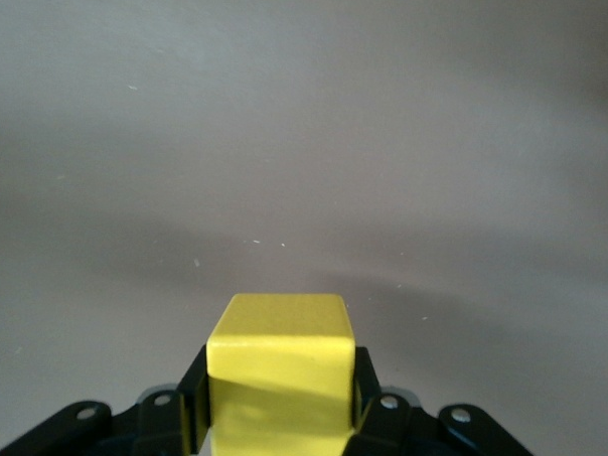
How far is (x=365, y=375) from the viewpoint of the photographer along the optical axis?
0.13m

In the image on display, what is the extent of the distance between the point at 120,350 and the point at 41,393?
9.4 cm

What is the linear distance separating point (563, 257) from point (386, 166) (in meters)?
0.15

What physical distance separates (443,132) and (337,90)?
8.3 cm

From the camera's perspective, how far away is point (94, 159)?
311 mm

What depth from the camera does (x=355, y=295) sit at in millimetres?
317

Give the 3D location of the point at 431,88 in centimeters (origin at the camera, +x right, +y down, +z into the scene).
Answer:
(9.2, -10.1, 27.6)

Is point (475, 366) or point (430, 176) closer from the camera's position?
point (430, 176)

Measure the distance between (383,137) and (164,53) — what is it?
17.3cm

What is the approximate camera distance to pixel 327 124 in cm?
28.9

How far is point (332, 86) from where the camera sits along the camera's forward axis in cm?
28.2

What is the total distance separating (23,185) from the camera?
0.32 meters

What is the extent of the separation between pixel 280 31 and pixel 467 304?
9.98 inches

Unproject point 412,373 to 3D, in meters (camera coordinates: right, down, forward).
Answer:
(0.092, 0.124, 0.329)

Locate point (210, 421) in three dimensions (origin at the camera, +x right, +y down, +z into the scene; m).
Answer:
(-0.034, 0.070, 0.142)

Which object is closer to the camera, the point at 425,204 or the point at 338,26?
the point at 338,26

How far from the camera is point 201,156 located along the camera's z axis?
30.3 cm

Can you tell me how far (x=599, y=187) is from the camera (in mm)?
281

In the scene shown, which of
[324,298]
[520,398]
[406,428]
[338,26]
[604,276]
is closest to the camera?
[406,428]

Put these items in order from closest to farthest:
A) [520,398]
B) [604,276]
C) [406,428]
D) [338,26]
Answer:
[406,428], [338,26], [604,276], [520,398]

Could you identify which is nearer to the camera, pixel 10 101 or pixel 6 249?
pixel 10 101

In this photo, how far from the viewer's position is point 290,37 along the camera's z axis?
0.28 m

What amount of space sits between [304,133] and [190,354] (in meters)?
0.21
